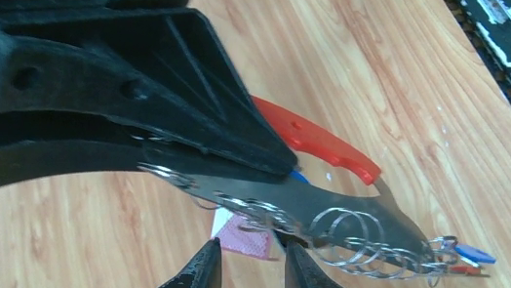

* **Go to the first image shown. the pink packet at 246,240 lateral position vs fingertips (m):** 0.008 to the left
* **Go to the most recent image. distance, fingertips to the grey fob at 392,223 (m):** 0.069
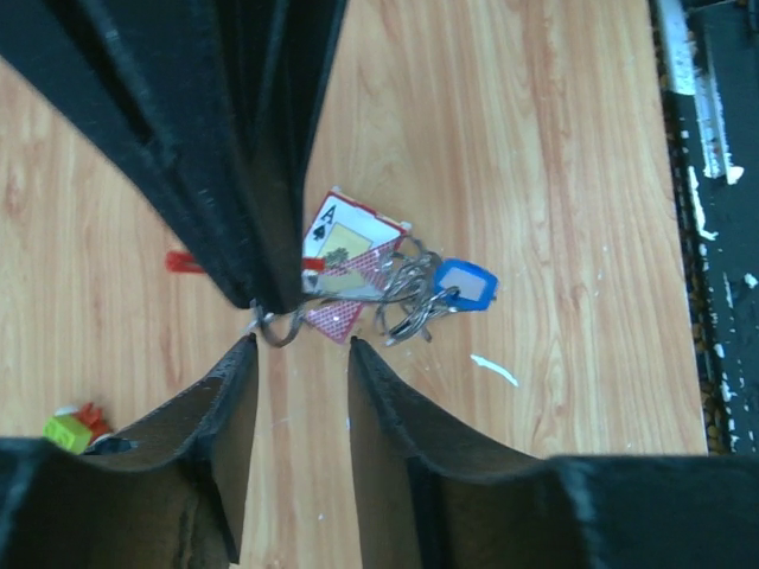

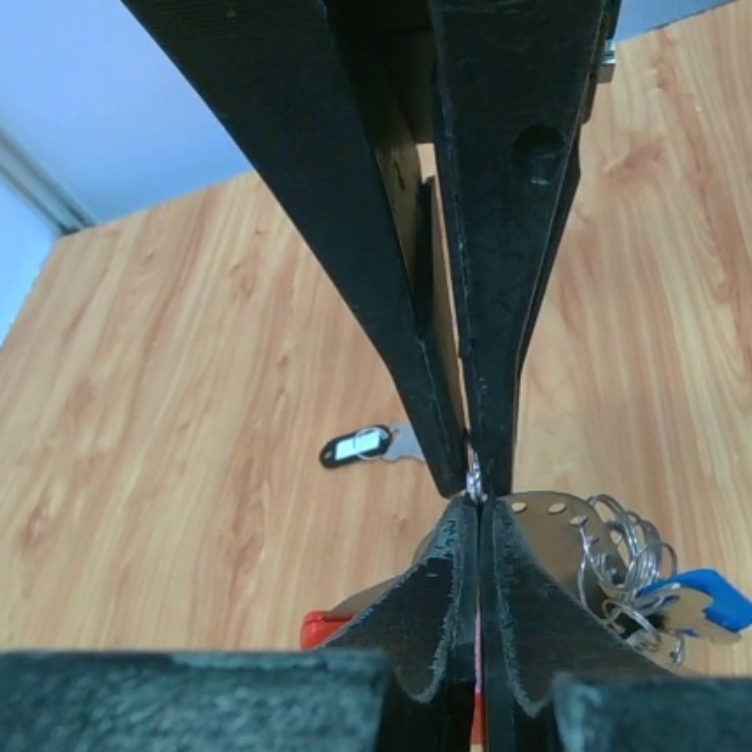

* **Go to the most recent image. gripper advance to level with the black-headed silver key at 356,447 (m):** 0.193
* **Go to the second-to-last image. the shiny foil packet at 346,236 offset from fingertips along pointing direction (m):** 0.172
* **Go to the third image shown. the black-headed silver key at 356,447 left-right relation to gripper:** left
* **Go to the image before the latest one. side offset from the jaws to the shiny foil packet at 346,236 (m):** 0.028 to the right
